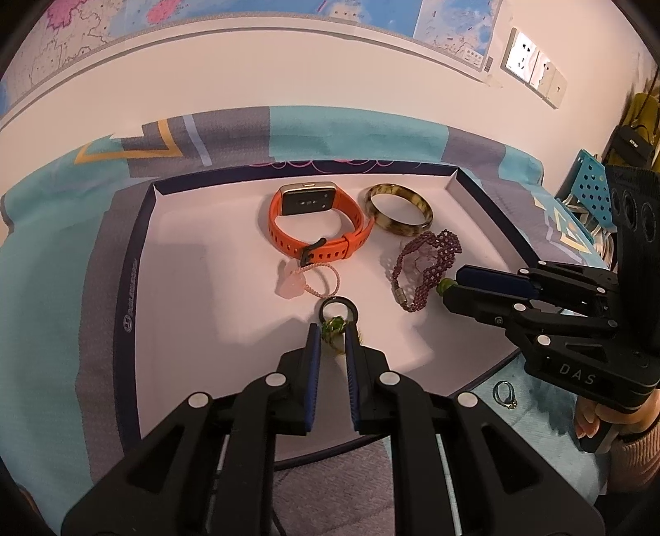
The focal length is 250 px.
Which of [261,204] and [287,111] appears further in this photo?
[287,111]

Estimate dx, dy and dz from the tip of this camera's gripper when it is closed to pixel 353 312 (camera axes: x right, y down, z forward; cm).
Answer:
(1.2, -0.8, 1.2)

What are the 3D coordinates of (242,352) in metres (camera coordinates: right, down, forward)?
(-0.046, 0.044, 0.118)

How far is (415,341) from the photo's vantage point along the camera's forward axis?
0.140 metres

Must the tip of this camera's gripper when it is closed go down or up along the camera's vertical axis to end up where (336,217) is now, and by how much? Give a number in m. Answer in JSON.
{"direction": "up", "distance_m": 0.072}

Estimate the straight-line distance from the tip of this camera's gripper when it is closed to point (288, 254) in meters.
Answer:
0.057

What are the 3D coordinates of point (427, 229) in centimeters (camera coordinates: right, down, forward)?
(7.8, -3.0, 19.8)

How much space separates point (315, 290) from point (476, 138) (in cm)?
38.3

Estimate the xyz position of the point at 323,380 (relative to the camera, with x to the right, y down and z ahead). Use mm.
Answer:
(-5, 57, 118)

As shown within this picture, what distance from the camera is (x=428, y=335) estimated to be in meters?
0.143

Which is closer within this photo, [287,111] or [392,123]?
[287,111]

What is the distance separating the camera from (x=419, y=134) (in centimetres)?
29.6

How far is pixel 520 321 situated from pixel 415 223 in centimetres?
12.8

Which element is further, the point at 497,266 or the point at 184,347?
the point at 497,266

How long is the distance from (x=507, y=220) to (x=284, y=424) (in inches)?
9.55

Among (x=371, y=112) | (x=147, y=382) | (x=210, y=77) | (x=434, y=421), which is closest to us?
(x=434, y=421)

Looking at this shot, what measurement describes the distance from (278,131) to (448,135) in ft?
0.797

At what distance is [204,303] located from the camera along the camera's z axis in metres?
0.130

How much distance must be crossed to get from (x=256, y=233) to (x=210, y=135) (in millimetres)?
144

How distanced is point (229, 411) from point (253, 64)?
28.5 centimetres

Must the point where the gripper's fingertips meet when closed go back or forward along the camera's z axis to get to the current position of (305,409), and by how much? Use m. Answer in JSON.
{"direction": "back", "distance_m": 0.061}

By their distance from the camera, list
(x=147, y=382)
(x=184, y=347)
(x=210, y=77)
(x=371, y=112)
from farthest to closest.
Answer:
(x=371, y=112) > (x=210, y=77) > (x=184, y=347) > (x=147, y=382)

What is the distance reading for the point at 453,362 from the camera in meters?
0.134

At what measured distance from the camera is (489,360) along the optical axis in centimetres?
13.7

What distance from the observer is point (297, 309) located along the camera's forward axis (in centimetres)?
14.0

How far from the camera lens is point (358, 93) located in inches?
9.86

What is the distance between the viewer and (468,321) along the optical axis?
154 millimetres
